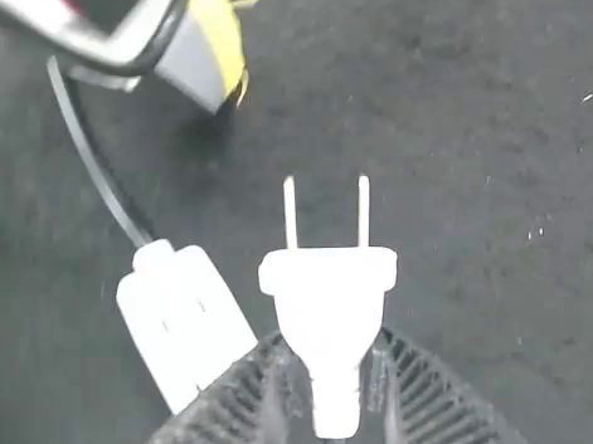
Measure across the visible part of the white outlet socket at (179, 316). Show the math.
Actual span ~ 3.3 cm
Edges: (135, 342), (228, 290)
Apparent span = sqrt((228 - 135)**2 + (342 - 290)**2) = 107 px
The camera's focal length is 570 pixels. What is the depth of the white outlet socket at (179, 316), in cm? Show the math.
Depth = focal length * actual span / apparent span = 570 * 3.3 / 107 = 17.6 cm
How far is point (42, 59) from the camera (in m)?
0.196
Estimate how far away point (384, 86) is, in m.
0.223
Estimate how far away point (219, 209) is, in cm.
20.0
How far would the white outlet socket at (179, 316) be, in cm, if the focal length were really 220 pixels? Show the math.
Depth = focal length * actual span / apparent span = 220 * 3.3 / 107 = 6.8 cm
